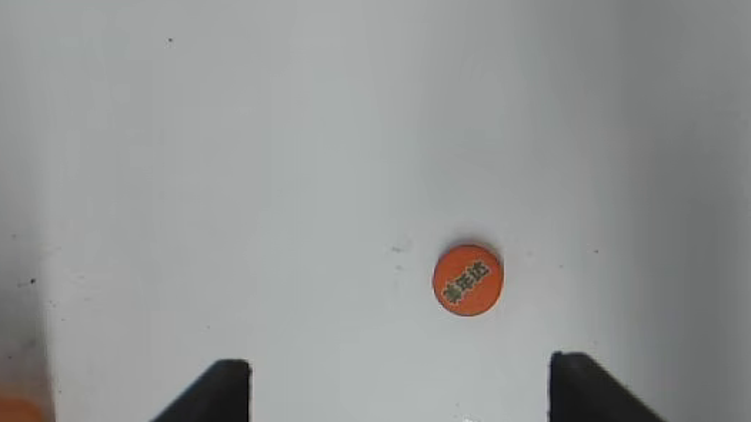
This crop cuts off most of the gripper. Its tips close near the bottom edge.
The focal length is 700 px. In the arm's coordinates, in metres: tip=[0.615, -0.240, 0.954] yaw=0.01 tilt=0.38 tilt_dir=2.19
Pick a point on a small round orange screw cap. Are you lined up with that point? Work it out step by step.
Small round orange screw cap: pixel (469, 277)
Where the gripper would land: (481, 280)
Offset right in the picture ≈ -0.005 m
Offset up in the picture ≈ 0.001 m
Picture right, in the arm's axes = (cos(yaw), sin(yaw)) = (cos(0.01), sin(0.01)) = (1.000, 0.010)
Picture up, in the arm's axes = (-sin(yaw), cos(yaw)) = (-0.010, 1.000)
Move = offset right × picture right + offset up × picture up = -0.005 × (1.000, 0.010) + 0.001 × (-0.010, 1.000) = (-0.005, 0.001) m
Target = tip + move = (0.615, -0.240) + (-0.005, 0.001) = (0.610, -0.239) m
Distance to move = √((-0.005)² + 0.001²) = 0.005 m
Lined up (within 0.02 m)? 0.005 < 0.02, so yes
